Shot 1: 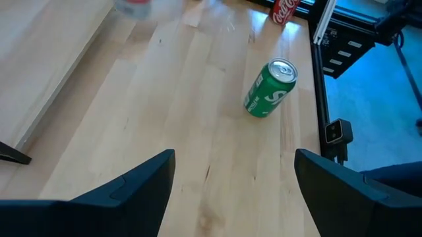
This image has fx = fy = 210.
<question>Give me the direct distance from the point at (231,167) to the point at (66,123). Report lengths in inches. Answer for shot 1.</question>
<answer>11.8</answer>
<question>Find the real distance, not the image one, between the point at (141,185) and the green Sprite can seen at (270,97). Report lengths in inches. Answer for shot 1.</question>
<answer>13.7</answer>
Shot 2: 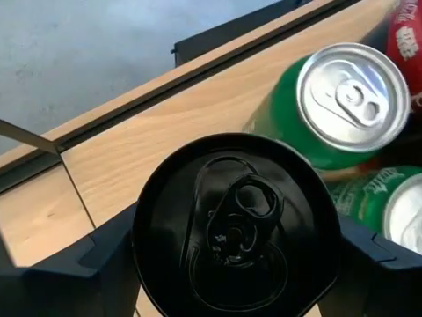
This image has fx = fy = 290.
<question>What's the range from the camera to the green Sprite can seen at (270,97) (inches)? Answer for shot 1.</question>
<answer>15.2</answer>
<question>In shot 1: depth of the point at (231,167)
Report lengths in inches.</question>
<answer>15.5</answer>
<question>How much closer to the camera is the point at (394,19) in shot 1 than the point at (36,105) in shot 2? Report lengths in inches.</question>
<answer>17.5</answer>
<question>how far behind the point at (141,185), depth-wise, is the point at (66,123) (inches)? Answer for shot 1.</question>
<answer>11.8</answer>
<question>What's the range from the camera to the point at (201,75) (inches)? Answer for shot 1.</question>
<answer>19.0</answer>
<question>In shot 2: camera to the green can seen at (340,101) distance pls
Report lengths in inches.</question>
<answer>5.6</answer>
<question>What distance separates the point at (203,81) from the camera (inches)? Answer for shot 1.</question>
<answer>18.7</answer>
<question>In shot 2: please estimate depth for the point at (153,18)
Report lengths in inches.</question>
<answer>46.9</answer>
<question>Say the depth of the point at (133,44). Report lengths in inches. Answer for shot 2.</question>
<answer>45.8</answer>
